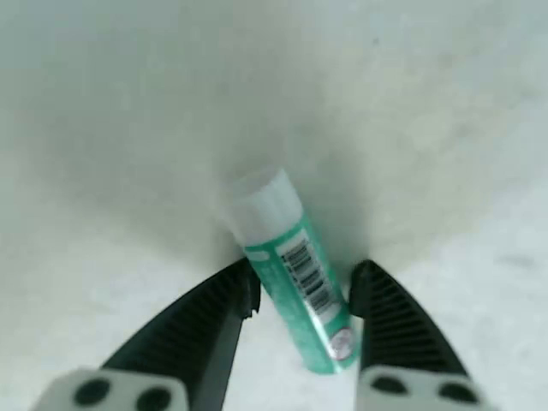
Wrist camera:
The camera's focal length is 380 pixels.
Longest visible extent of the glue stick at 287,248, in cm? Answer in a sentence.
The maximum extent of the glue stick at 287,248 is roughly 7.7 centimetres.
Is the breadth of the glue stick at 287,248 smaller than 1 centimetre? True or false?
False
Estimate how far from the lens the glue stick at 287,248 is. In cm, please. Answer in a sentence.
The glue stick at 287,248 lies at roughly 12.3 centimetres from the camera.
